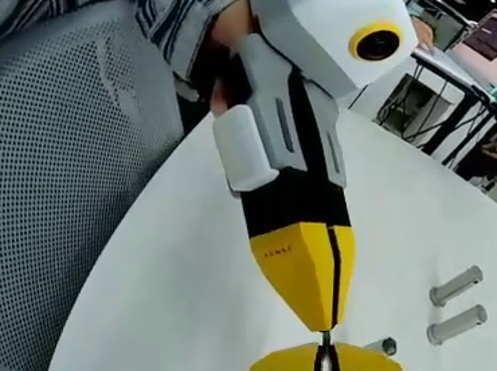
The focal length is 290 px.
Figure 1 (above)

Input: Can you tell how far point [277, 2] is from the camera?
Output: About 10.9 centimeters
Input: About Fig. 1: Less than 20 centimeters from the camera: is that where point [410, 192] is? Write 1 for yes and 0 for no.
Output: 0
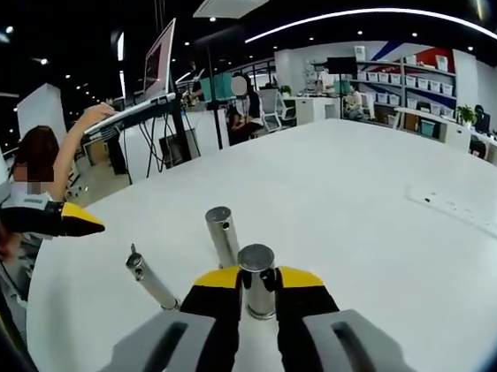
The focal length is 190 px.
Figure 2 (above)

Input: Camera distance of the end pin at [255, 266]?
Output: About 9.6 centimeters
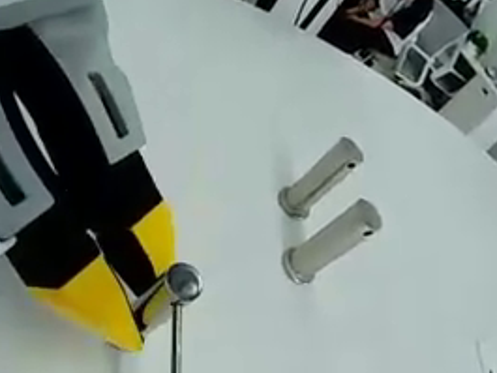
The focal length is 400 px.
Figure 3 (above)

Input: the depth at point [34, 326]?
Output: About 14.0 centimeters
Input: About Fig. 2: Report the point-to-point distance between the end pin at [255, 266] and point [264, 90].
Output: About 264.3 centimeters
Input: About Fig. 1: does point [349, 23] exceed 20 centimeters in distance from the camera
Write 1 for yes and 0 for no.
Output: 0
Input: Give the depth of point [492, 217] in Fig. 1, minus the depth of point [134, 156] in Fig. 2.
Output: -114.3 centimeters
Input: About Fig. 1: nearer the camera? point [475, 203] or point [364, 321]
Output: Point [364, 321]
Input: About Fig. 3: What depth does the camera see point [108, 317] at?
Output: About 12.2 centimeters
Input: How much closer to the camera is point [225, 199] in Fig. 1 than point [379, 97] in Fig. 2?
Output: 318.5 centimeters
